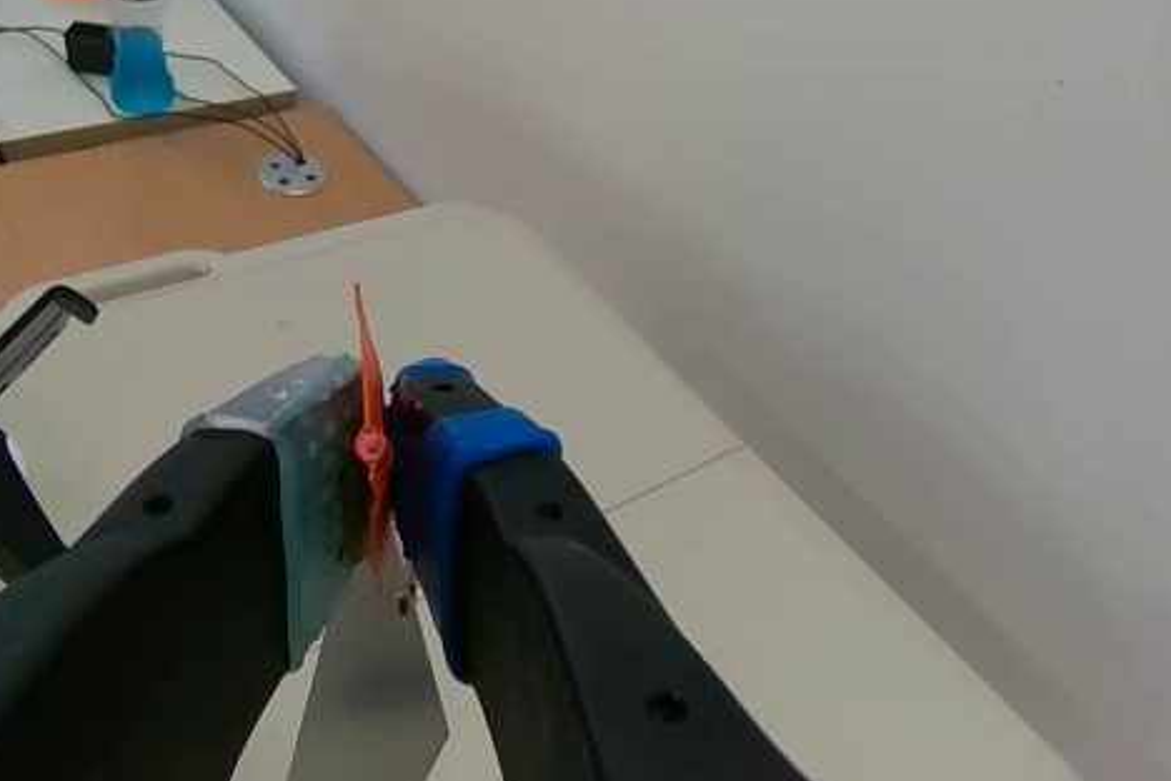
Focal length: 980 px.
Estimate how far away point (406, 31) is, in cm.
97.9
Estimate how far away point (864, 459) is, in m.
0.685
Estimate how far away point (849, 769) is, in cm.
44.4
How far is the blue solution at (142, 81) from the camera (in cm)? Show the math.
Real size ~ 8.9 cm
Opposite edges: (142, 28), (142, 113)
Size in the image = 113 - 28 = 85 px
Depth = focal length * real size / size in the image = 980 * 8.9 / 85 = 102.6 cm
